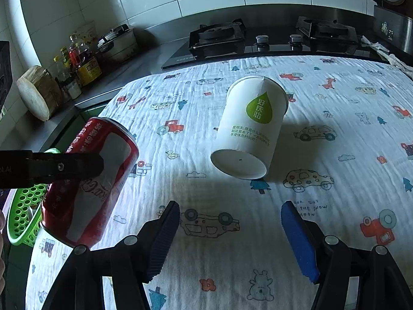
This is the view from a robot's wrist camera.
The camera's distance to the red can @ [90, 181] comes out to 10.8 centimetres.
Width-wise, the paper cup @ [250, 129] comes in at 5.4 centimetres.
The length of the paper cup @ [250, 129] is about 10.3 centimetres.
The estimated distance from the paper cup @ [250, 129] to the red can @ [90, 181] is 13.1 centimetres.
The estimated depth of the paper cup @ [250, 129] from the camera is 14.7 centimetres.
